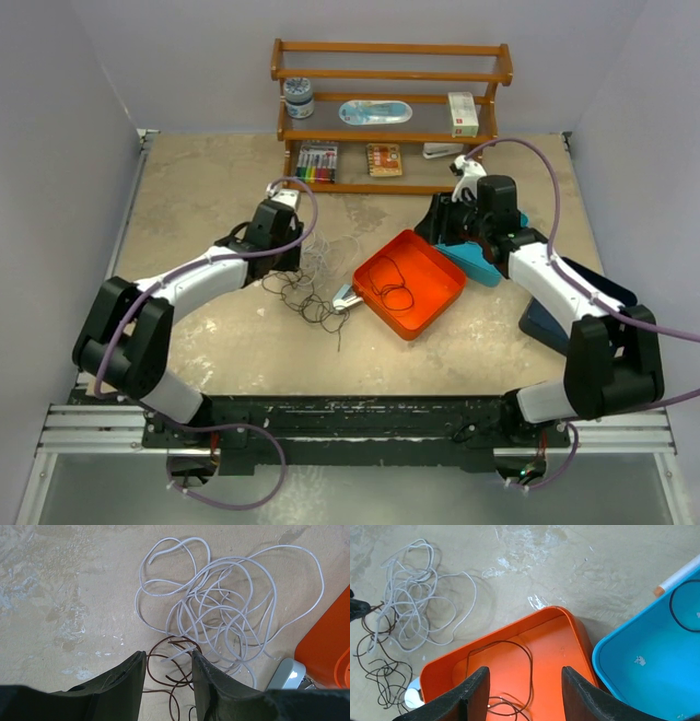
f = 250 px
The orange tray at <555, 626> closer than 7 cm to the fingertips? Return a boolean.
false
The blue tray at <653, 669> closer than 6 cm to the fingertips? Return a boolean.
false
